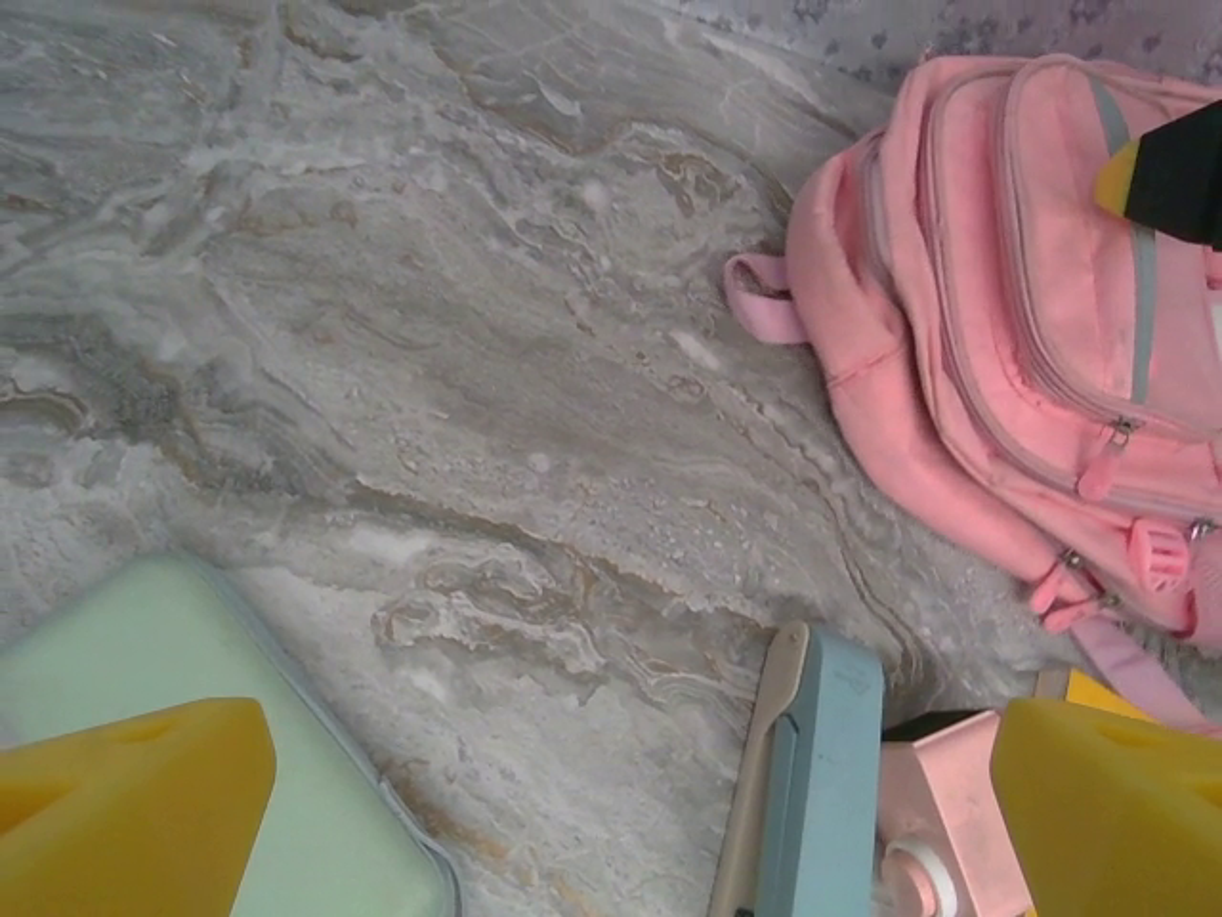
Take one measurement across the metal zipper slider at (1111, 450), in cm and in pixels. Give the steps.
Physical size ≈ 4.6 cm
Endpoints: (1087, 499), (1127, 419)
Size in the image = √((1127 - 1087)² + (499 - 419)²) = 89 px
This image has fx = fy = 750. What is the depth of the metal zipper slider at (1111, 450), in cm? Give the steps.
Distance from the camera = focal length × physical size / size in the image = 750 × 4.6 / 89 = 38.8 cm
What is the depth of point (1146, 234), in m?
0.379
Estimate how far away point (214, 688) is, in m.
0.257
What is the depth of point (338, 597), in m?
0.325
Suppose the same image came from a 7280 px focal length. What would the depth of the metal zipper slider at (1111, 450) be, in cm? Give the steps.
Distance from the camera = focal length × physical size / size in the image = 7280 × 4.6 / 89 = 376.3 cm
